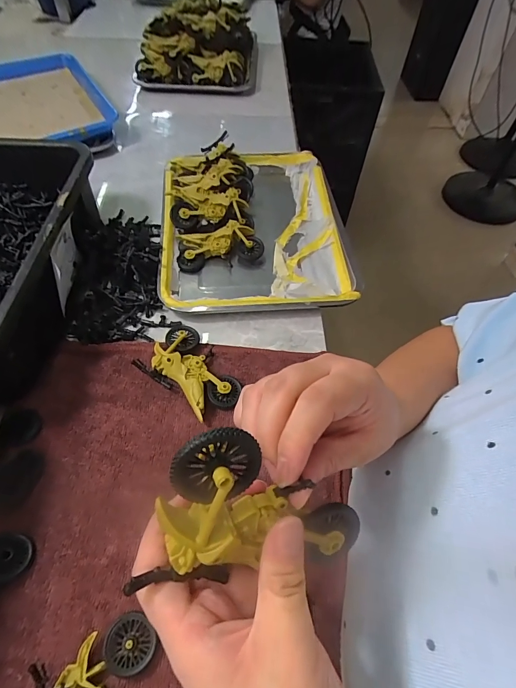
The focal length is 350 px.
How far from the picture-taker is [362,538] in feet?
0.76

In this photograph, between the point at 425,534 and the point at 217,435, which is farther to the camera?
the point at 425,534

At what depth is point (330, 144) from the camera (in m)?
1.30

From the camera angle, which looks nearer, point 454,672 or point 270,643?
point 270,643

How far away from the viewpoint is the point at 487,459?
0.650 feet

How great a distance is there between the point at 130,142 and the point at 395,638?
0.81 meters

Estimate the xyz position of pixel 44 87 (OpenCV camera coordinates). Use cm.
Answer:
(-44.4, -52.5, 76.8)

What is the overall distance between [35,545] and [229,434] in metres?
0.26

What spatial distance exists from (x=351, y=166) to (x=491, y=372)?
130.3 cm

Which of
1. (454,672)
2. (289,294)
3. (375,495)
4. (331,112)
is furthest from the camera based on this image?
(331,112)

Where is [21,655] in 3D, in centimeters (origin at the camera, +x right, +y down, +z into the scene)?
(-17.5, 23.1, 23.5)

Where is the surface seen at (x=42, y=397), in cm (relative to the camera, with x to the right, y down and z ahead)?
(-22.6, 5.8, 35.8)

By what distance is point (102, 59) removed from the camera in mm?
992

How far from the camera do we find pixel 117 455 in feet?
1.08

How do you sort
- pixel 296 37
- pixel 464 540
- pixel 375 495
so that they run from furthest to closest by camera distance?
pixel 296 37, pixel 375 495, pixel 464 540

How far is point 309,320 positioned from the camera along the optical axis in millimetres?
448

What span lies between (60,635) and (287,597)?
0.23 metres

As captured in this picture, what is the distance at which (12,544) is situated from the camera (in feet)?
0.89

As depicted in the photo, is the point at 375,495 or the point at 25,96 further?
the point at 25,96

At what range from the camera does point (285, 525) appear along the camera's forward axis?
0.480 ft

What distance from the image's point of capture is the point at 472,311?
0.34 m

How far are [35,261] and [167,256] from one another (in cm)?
16.2

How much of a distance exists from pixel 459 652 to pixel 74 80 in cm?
104.6
